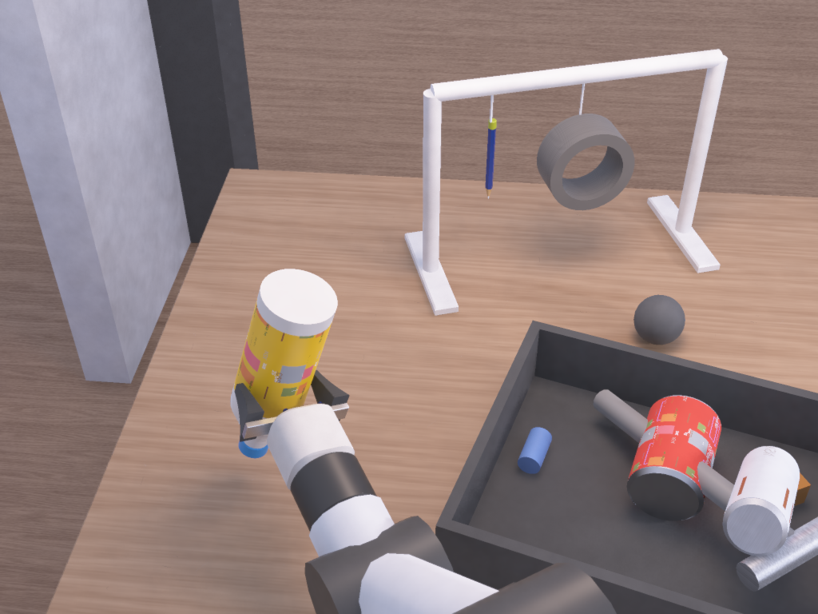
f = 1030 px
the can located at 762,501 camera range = 86 centimeters
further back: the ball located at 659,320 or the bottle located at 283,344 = the ball
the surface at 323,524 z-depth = 84 centimeters
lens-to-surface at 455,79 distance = 305 centimeters
